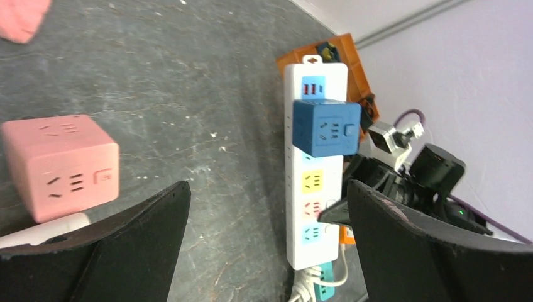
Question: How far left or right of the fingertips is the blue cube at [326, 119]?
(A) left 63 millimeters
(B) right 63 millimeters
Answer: (B) right 63 millimeters

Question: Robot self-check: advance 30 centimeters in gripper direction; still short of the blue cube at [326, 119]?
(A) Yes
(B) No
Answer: (B) No

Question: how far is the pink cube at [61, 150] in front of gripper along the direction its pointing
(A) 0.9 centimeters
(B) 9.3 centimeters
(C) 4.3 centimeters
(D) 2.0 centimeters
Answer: (C) 4.3 centimeters

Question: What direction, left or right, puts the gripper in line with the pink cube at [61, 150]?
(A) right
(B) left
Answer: (B) left

